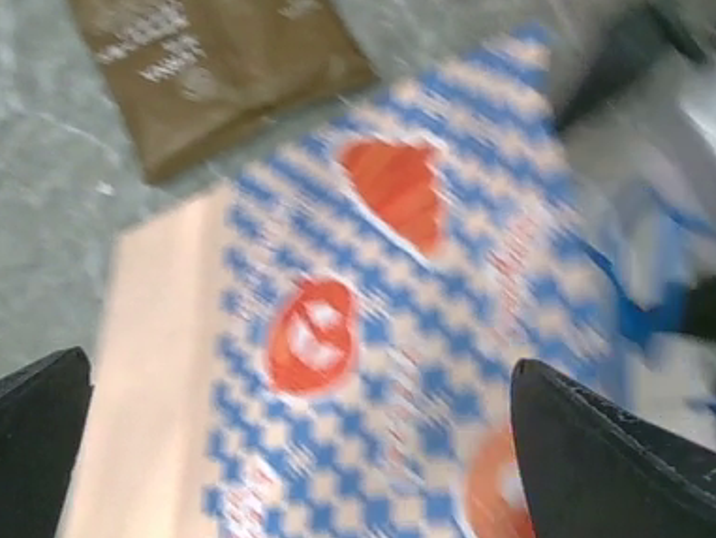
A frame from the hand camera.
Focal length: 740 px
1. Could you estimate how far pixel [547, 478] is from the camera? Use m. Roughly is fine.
0.13 metres
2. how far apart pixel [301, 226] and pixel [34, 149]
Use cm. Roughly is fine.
36 centimetres
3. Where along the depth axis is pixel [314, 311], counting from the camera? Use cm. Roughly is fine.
31 centimetres
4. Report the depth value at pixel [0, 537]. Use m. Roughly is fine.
0.11 metres
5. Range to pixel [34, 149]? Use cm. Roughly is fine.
59 centimetres
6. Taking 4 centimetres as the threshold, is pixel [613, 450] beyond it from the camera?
yes
